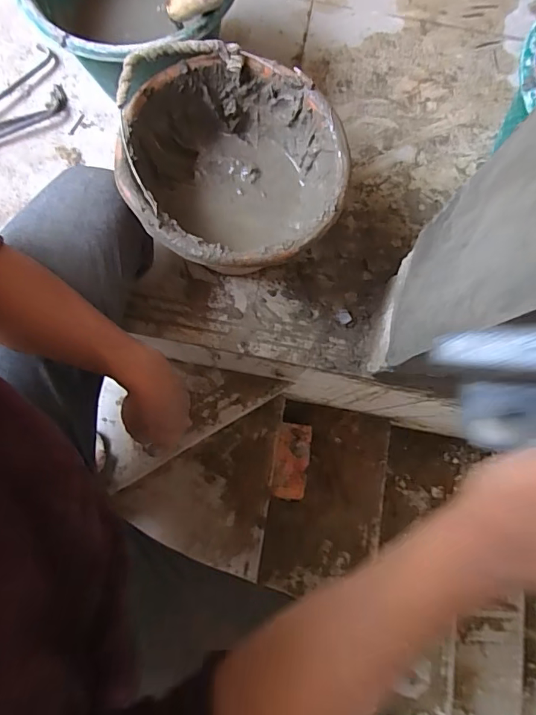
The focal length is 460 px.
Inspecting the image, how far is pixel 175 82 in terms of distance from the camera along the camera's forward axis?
0.49m

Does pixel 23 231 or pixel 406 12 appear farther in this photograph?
pixel 406 12

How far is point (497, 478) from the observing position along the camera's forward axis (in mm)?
210

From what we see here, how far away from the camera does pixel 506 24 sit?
2.413 feet

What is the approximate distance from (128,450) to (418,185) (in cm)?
60.5

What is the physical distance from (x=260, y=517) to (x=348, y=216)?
579 mm

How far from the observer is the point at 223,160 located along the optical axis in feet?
1.85

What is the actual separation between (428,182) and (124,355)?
51.8 centimetres

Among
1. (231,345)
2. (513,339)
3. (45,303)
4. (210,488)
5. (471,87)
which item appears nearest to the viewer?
(513,339)

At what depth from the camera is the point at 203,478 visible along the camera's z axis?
35.39 inches

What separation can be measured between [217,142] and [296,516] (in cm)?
82.9

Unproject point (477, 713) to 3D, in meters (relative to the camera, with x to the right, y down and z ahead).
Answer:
(0.546, 0.927, 1.305)

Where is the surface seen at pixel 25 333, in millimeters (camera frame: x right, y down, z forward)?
(-218, -24, 401)

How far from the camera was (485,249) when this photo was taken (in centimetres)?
33.8

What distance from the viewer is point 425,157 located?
2.241ft

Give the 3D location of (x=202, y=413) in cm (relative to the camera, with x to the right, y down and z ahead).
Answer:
(-10.9, 8.8, 75.3)

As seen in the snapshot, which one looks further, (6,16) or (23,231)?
(6,16)

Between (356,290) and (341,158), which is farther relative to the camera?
(356,290)

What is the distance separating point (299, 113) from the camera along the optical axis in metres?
0.51

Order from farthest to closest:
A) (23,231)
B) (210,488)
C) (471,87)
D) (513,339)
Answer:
(210,488) > (471,87) > (23,231) > (513,339)

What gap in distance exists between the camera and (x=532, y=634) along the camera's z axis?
151.0cm

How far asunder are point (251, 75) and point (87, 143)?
0.28 meters

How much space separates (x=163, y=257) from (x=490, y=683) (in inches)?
56.17
